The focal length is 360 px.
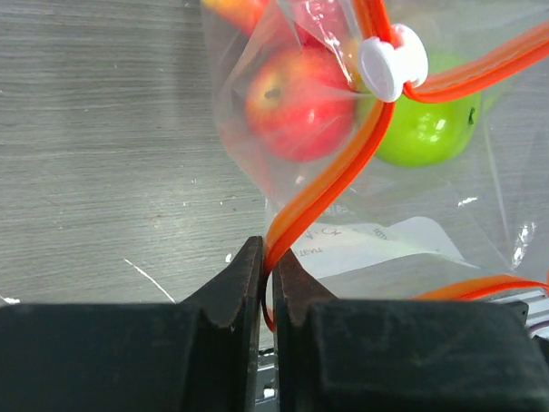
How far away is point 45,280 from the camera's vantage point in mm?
303

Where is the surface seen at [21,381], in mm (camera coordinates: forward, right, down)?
(30, -22, 15)

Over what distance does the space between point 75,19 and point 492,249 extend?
0.538m

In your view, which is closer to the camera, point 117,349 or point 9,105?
point 117,349

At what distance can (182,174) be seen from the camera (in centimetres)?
32.1

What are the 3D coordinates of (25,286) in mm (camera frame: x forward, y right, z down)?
(299, -212, 69)

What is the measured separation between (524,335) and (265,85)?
0.929 feet

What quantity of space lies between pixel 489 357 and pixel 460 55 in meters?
0.440

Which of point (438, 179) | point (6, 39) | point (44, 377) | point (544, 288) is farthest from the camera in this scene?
point (544, 288)

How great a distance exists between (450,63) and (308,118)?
0.697 feet

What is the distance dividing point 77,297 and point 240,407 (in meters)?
0.293

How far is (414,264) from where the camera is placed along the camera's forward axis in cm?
44.6

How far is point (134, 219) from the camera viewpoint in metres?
0.316

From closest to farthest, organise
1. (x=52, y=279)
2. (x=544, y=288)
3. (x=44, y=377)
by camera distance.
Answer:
(x=44, y=377)
(x=52, y=279)
(x=544, y=288)

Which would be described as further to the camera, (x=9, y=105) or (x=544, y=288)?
(x=544, y=288)

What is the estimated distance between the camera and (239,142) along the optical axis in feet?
1.067

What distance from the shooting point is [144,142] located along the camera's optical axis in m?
0.303

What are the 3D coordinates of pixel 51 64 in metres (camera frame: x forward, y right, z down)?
(0.267, -0.171, -0.108)

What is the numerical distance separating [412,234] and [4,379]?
1.488ft

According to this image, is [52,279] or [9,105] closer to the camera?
[9,105]

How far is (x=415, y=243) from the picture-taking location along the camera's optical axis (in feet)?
1.456

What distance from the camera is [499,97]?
0.425m

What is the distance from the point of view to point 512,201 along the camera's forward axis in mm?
476
